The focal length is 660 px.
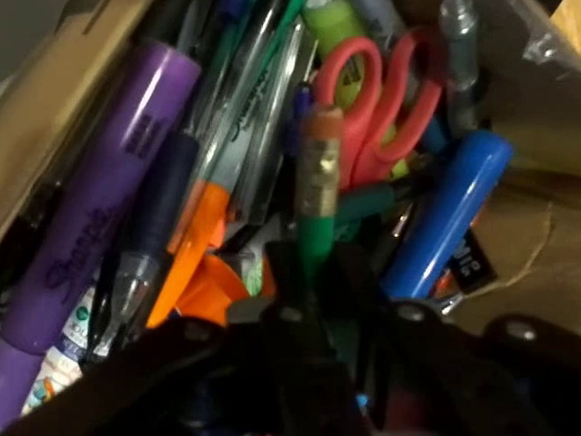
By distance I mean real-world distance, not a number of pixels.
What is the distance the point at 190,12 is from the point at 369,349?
0.383 ft

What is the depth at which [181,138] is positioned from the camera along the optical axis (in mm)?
185

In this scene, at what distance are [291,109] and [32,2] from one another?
174mm

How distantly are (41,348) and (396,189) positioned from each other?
13.9 cm

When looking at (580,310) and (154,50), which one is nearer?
(154,50)

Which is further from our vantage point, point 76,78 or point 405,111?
point 405,111

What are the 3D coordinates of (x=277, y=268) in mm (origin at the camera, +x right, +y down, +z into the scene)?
(-3, 12, 152)

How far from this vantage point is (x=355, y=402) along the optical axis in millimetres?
97

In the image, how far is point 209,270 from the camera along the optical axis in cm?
22.4

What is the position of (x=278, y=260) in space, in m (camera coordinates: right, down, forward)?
(-0.003, 0.010, 0.156)

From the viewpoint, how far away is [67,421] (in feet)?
0.303

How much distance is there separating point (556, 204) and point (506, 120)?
4.2 centimetres

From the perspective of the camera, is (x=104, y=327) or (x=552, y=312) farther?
(x=552, y=312)

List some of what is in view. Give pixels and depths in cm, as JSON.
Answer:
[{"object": "green pencil", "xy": [316, 234], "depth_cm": 16.8}]

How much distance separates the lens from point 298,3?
22.3 centimetres

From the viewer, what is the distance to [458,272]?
277mm

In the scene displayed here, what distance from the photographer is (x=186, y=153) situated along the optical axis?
0.606ft

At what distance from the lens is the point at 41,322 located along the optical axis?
17.5 cm
